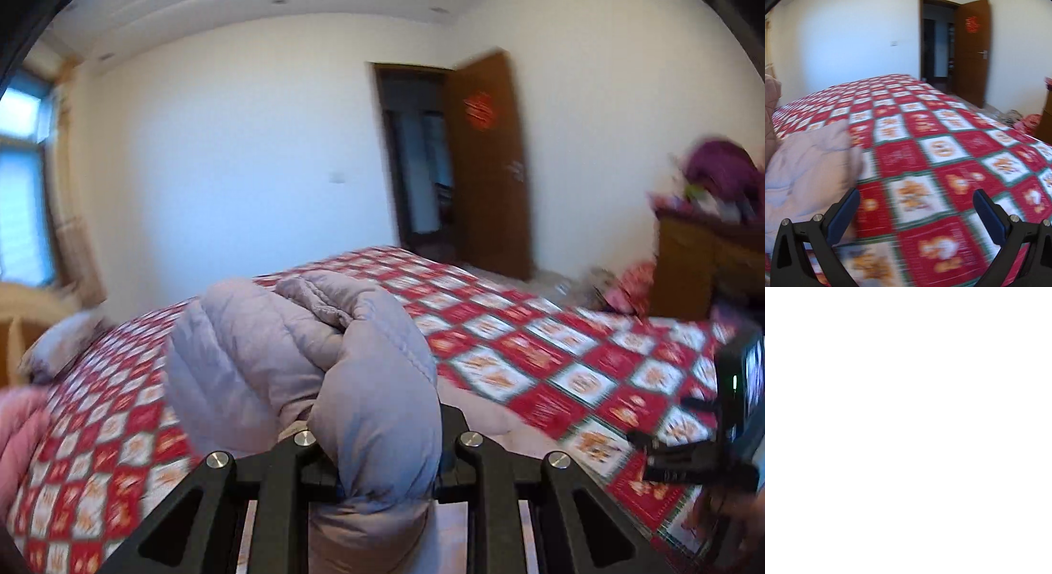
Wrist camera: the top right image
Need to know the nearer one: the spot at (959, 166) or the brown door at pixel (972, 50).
The spot at (959, 166).
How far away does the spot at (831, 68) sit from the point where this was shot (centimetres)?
168.7 centimetres.
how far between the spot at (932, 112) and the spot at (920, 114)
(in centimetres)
4.6 centimetres.
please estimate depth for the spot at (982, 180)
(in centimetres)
20.3 centimetres.
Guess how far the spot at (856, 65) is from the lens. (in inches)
71.5 inches.
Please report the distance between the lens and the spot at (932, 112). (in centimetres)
44.3 centimetres.
